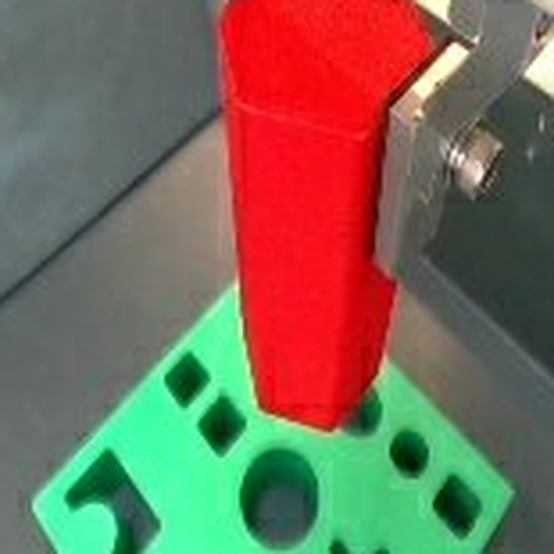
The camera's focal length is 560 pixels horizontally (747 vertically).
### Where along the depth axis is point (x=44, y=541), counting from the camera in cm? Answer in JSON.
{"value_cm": 40.9}

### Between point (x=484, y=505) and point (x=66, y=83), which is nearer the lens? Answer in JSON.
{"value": "point (x=484, y=505)"}

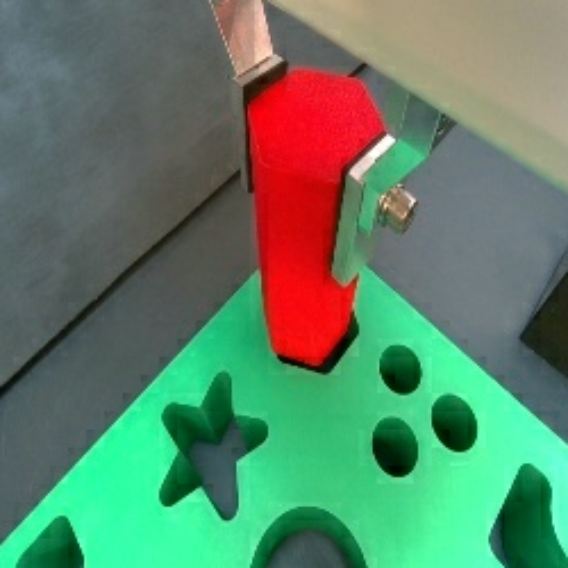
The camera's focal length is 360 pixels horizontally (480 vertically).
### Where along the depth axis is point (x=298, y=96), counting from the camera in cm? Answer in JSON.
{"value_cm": 13.0}

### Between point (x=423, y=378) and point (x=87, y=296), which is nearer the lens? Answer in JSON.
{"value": "point (x=423, y=378)"}

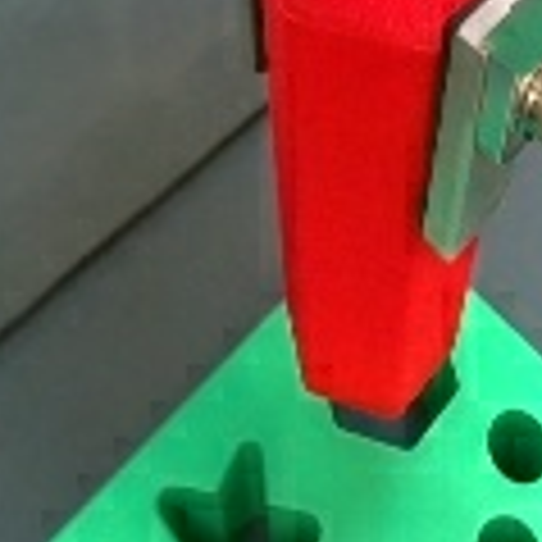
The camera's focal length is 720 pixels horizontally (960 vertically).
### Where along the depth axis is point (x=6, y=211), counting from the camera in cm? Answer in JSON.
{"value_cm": 33.6}

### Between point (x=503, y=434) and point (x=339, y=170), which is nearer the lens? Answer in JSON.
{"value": "point (x=339, y=170)"}

